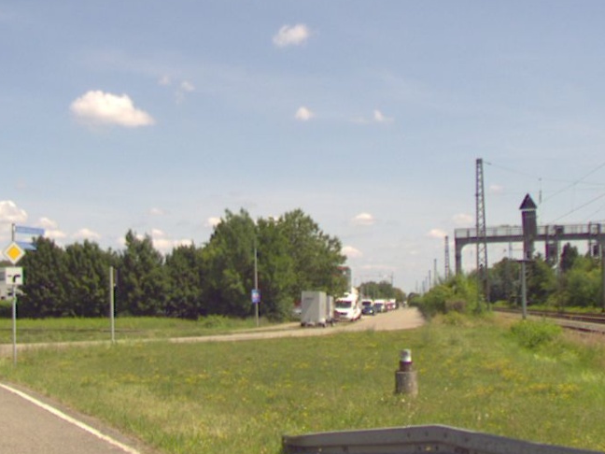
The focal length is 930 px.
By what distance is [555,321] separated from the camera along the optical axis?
41.3 meters

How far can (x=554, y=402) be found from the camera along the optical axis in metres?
16.0

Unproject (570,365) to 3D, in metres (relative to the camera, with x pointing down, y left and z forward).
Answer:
(3.77, -7.33, 26.60)

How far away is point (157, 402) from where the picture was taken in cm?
1479

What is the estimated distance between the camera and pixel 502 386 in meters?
21.8

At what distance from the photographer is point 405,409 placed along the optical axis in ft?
49.0

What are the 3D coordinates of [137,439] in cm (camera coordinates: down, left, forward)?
(240, 192, 1058)

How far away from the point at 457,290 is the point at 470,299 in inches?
93.0

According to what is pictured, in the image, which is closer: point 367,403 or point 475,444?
point 475,444

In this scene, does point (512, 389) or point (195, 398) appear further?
point (512, 389)

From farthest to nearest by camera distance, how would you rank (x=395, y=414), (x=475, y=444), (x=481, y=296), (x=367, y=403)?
(x=481, y=296), (x=367, y=403), (x=395, y=414), (x=475, y=444)

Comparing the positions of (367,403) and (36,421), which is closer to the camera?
(36,421)

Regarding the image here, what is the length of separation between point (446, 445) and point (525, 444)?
4.18 feet

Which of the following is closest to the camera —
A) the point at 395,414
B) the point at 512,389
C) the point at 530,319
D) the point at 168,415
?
the point at 168,415

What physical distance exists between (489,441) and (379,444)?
55.0 inches

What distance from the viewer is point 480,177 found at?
2495 inches

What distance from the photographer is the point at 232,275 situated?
76802 millimetres

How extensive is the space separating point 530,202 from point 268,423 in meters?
35.6

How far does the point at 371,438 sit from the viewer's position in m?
10.3

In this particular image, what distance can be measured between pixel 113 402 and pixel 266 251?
63.8 metres

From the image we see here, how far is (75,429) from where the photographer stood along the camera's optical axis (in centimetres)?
1151

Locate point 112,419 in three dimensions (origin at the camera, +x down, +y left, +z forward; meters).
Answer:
(2.52, 2.57, 12.23)

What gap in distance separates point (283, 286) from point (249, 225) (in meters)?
5.73
